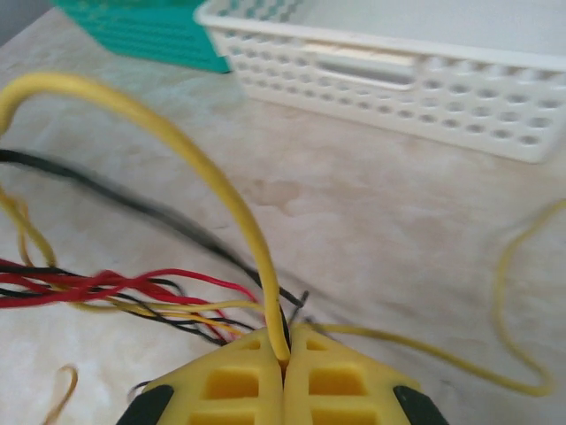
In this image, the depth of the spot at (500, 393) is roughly 16.4 centimeters.
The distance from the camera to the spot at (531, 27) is 27.9 centimeters.
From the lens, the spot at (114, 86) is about 37.5 centimeters away.
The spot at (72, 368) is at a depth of 21.7 centimeters.
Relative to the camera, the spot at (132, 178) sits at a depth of 29.5 centimeters.
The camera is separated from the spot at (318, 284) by 21.2 centimeters.
